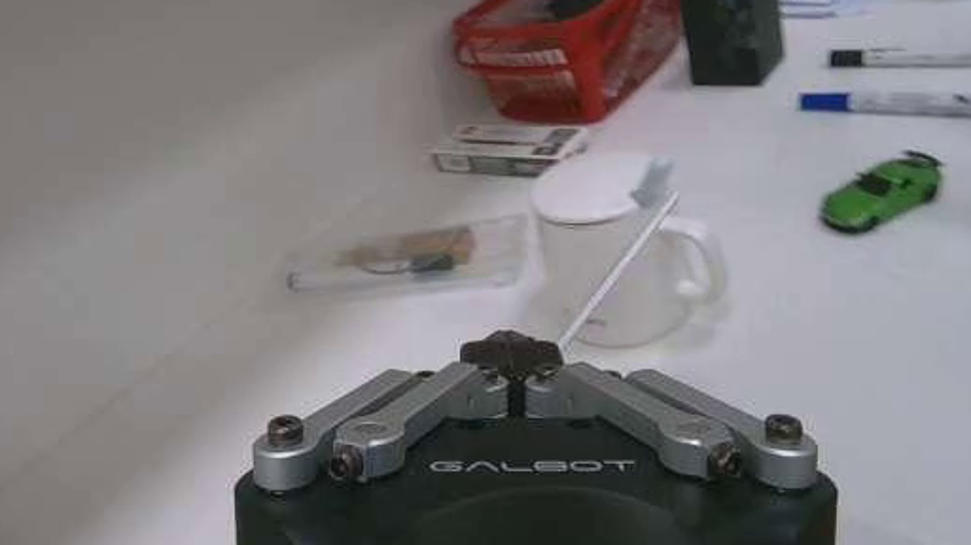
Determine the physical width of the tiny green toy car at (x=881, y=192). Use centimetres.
3.6
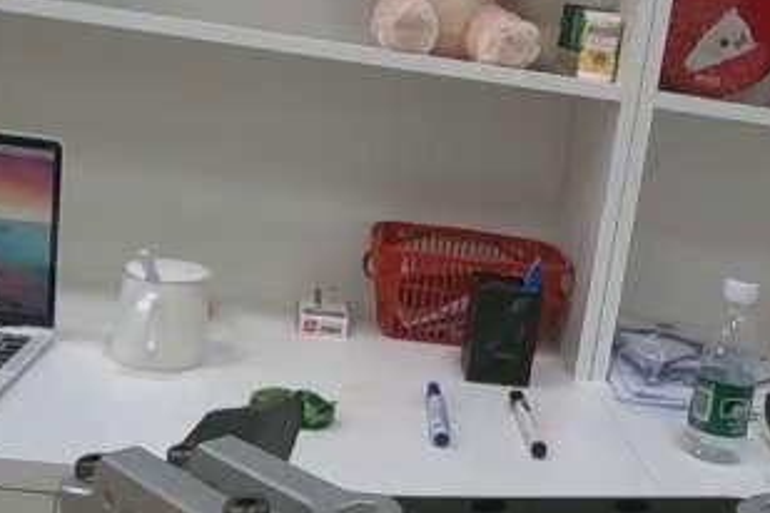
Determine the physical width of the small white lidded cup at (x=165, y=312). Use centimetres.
8.6
